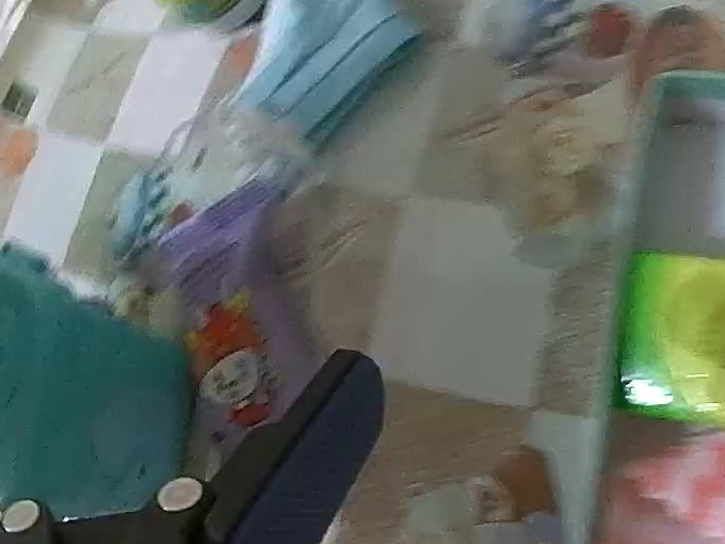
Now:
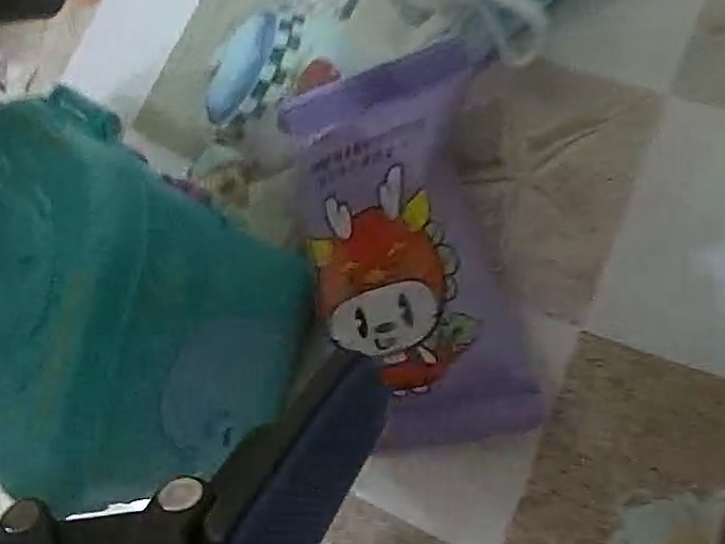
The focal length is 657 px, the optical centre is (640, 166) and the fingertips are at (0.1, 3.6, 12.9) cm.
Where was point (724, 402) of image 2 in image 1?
[466, 415]
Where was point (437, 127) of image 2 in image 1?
[248, 243]
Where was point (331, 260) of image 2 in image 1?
[198, 343]
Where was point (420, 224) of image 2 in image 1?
[242, 309]
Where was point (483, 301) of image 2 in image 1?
[295, 359]
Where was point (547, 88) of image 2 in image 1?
[329, 203]
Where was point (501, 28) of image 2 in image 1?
[286, 167]
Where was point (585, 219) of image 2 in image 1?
[359, 294]
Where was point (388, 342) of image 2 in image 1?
[235, 393]
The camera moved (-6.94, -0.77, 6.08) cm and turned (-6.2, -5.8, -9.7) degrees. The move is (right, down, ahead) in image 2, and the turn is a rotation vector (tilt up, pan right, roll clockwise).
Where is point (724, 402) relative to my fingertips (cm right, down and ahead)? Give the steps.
In image 1: (466, 415)
Lens distortion: too large to triangulate
Depth by eye ≈ 15.4 cm
Right of the camera ≈ 2.1 cm
Down from the camera ≈ 5.8 cm
Offset = (right, down, depth) − fingertips = (2.1, 5.8, 15.4) − (0.1, 3.6, 12.9) = (2.0, 2.2, 2.5) cm
Between the fingers? no
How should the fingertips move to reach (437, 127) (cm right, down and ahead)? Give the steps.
In image 1: (248, 243)
Lens distortion: too large to triangulate
Depth by eye ≈ 15.7 cm
Right of the camera ≈ -5.0 cm
Down from the camera ≈ -1.0 cm
Offset = (right, down, depth) − fingertips = (-5.0, -1.0, 15.7) − (0.1, 3.6, 12.9) = (-5.1, -4.6, 2.8) cm
Between the fingers? no
